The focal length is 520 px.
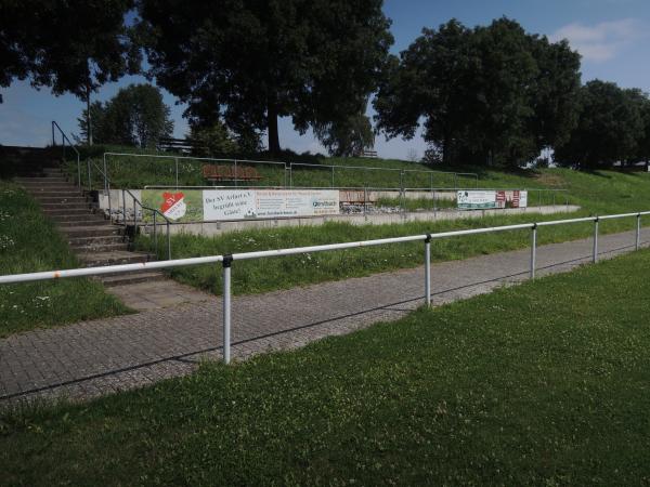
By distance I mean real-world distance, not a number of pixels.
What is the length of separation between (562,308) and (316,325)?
339 cm

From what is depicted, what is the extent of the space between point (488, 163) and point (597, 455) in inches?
2090

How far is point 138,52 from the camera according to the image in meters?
20.5

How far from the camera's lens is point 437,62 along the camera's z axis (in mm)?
44031

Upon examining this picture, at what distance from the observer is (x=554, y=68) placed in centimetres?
5462

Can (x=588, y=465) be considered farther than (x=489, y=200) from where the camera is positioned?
No

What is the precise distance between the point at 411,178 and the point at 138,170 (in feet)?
50.6

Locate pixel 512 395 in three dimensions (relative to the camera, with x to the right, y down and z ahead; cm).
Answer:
(149, 121, 416)

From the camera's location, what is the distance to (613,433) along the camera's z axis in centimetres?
351

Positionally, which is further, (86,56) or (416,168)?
(416,168)

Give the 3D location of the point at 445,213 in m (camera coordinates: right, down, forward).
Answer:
(5.10, -1.26, 22.14)

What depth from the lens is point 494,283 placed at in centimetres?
994

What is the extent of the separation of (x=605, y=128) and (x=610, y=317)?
7363 centimetres

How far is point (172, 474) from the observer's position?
10.2ft

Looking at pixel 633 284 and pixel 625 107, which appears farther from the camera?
pixel 625 107

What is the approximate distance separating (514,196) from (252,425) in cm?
2560

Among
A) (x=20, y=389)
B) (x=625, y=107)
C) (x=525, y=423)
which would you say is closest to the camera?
(x=525, y=423)

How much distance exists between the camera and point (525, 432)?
140 inches

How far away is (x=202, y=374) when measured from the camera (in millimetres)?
4789

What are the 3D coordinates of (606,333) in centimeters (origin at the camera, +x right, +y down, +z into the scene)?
(315, 101, 589)

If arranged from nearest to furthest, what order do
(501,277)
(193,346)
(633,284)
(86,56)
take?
(193,346)
(633,284)
(501,277)
(86,56)

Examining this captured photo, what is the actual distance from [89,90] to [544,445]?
73.2 ft

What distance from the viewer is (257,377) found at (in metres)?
4.71
